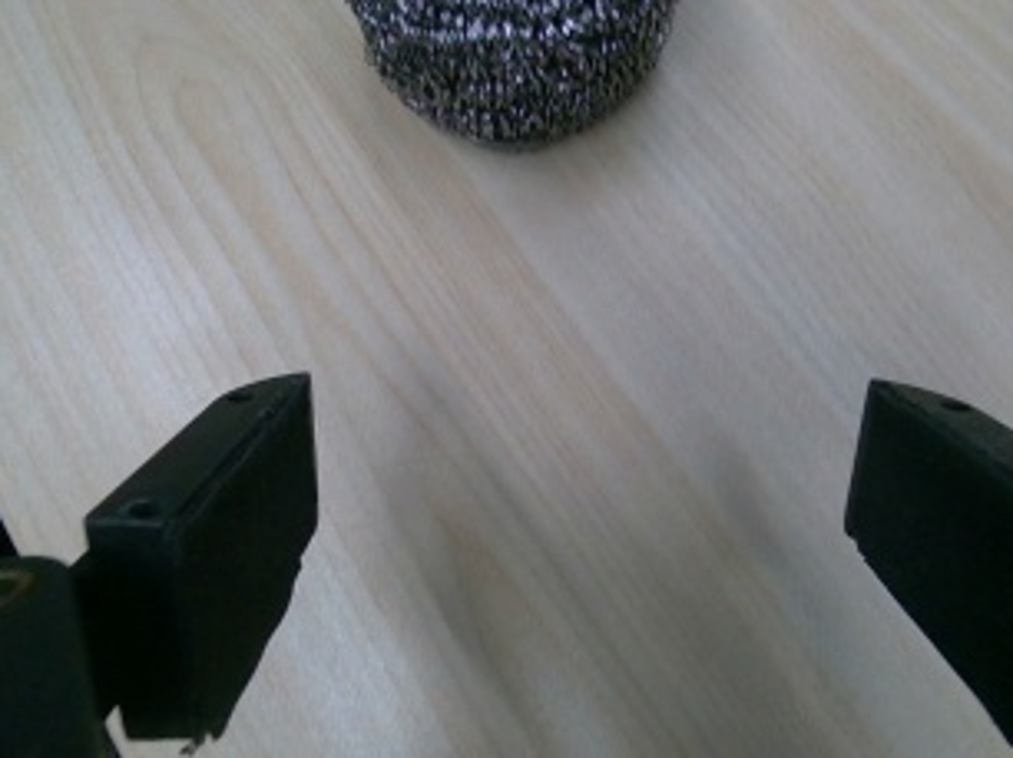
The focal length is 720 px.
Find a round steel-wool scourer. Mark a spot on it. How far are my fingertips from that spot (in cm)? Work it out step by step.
Where the fingertips would meet: pixel (568, 415), depth ≈ 11.2 cm
Round steel-wool scourer: pixel (511, 44), depth ≈ 10.8 cm
Ahead = object depth − fingertip depth = 10.8 − 11.2 = -0.4 cm
Right of the fingertips ≈ -0.9 cm
Down from the fingertips ≈ -5.6 cm
Straight-line distance = √(ahead² + right² + down²) = √((-0.4)² + (-0.9)² + (-5.6)²) = 5.7 cm
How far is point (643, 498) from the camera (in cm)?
12.7
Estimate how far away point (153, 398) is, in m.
0.135
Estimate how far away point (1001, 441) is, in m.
0.076
